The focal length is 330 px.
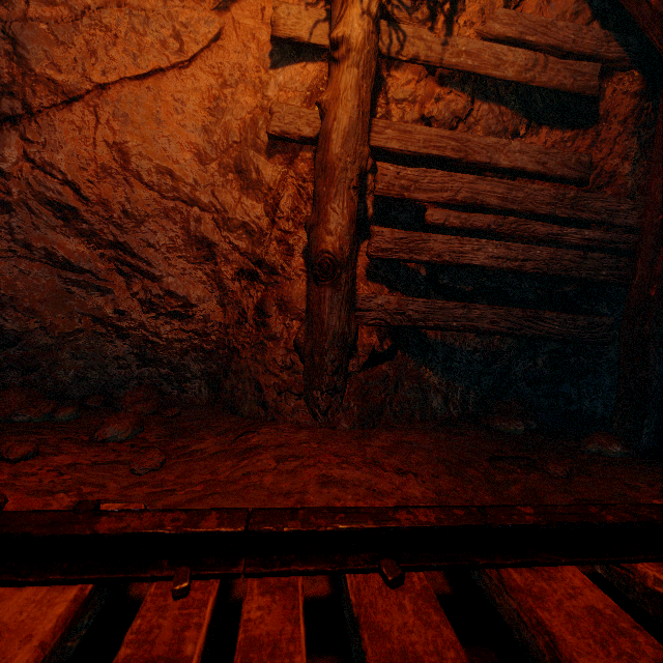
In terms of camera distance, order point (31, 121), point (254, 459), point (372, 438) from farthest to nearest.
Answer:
1. point (31, 121)
2. point (372, 438)
3. point (254, 459)

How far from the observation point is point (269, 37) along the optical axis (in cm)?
267

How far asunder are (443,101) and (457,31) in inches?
17.4

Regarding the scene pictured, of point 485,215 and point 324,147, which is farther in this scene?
point 485,215

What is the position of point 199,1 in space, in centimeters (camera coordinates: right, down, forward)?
(-106, -264, 265)

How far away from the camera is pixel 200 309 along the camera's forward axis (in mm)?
2867

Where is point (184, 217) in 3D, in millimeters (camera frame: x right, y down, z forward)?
(-1238, -967, 2801)

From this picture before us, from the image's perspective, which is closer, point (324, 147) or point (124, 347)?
point (324, 147)

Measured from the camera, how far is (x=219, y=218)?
2.78 m

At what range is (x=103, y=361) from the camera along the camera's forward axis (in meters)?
2.81

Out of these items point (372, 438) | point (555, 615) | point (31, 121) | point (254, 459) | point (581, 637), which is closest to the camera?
point (581, 637)

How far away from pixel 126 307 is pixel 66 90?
5.40 ft

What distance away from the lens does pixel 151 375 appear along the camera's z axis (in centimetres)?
288

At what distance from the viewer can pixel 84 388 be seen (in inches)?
109

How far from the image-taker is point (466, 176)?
266cm

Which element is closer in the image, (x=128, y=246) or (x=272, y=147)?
(x=272, y=147)

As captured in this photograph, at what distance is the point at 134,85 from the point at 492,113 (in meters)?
2.92

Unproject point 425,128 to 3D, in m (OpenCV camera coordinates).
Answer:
(0.73, -1.57, 2.58)

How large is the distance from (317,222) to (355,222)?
10.6 inches

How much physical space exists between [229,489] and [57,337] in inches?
85.4

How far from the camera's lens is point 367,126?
2283mm

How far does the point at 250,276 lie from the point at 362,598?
2402 mm

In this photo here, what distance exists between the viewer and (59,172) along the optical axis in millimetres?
2492
